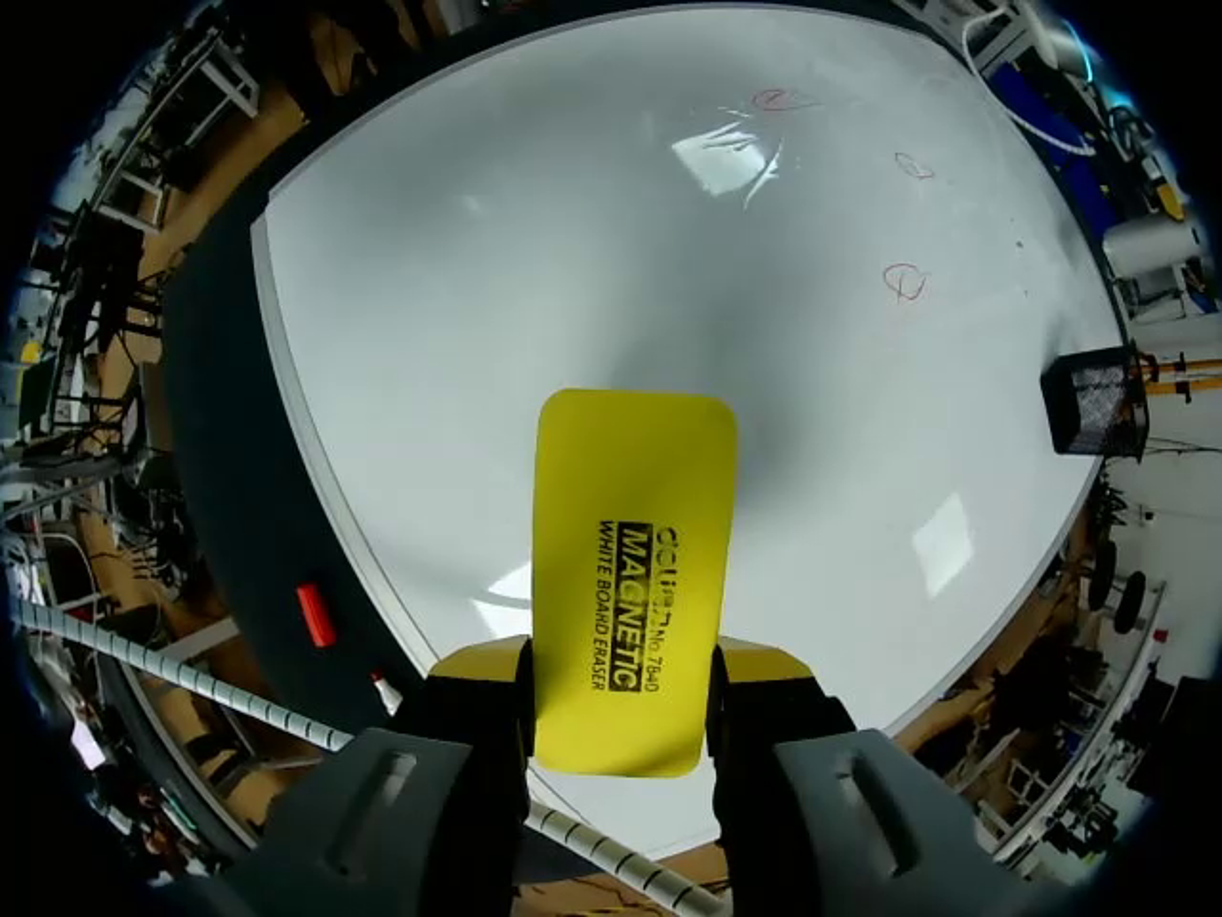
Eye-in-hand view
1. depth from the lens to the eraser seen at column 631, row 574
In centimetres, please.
8.7 centimetres, roughly.
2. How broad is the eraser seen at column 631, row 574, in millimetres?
Approximately 44 millimetres.
